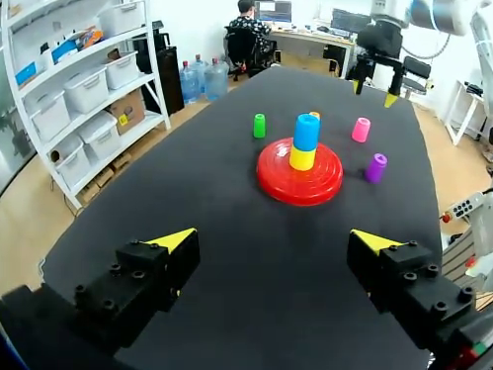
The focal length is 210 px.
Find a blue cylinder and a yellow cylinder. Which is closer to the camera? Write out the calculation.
Blue cylinder: pixel (307, 125), depth ≈ 33.2 cm
Yellow cylinder: pixel (300, 159), depth ≈ 37.7 cm
Compare the depths: 33.2 < 37.7
Closer: blue cylinder
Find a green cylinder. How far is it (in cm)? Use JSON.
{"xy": [259, 118], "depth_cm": 47.5}
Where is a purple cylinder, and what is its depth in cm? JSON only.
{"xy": [375, 169], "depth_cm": 38.5}
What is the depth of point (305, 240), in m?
0.302
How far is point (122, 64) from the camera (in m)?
1.117
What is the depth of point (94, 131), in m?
1.066
